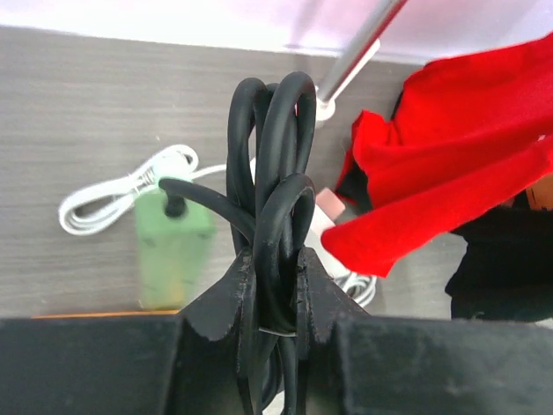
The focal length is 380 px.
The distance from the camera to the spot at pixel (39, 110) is 48 cm.
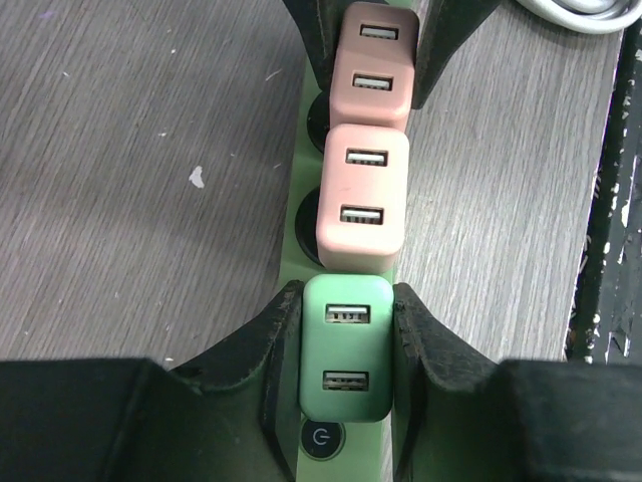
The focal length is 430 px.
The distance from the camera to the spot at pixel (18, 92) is 21 cm.
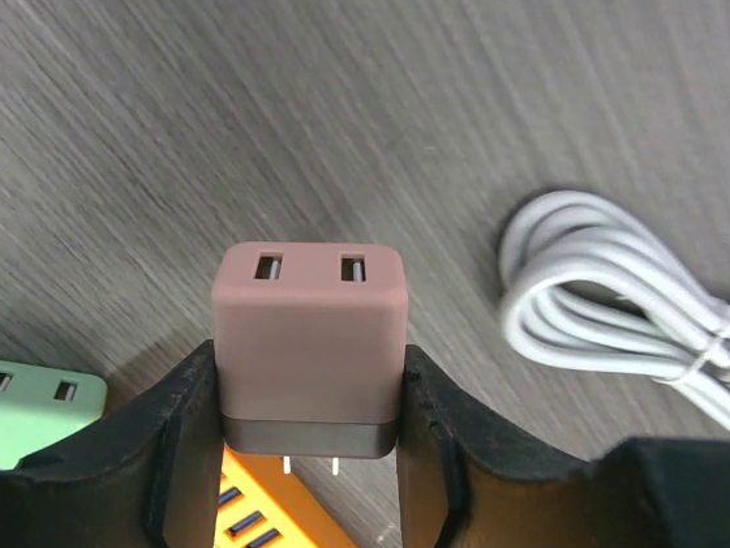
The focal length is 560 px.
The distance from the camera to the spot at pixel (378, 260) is 12 cm.
